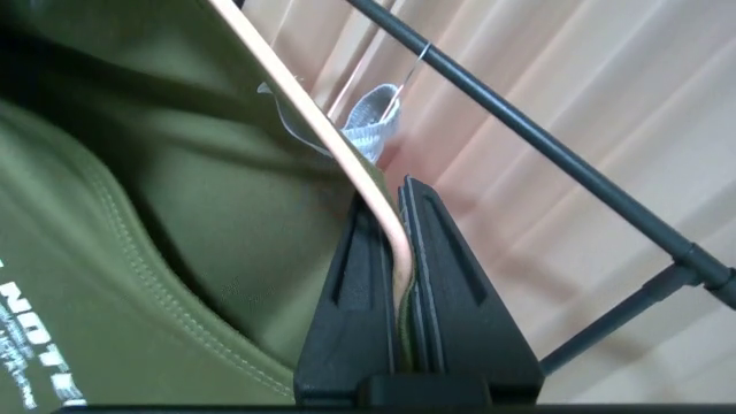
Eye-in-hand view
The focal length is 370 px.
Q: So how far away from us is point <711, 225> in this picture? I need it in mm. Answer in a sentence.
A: Point <711, 225> sits 474 mm from the camera.
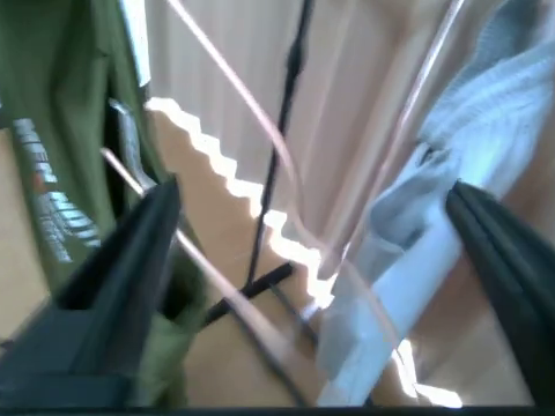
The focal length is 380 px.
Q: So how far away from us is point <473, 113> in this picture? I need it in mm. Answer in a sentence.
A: Point <473, 113> sits 353 mm from the camera.
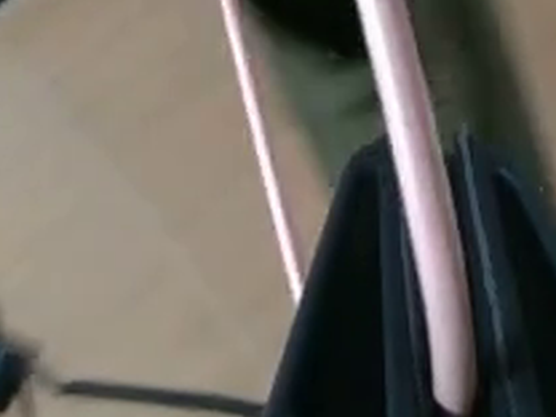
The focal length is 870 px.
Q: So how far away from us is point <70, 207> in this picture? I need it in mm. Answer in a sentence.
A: Point <70, 207> sits 1513 mm from the camera.
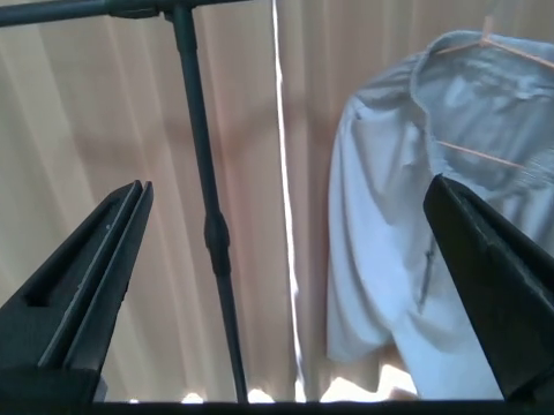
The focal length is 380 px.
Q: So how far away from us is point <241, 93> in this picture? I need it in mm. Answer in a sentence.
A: Point <241, 93> sits 508 mm from the camera.
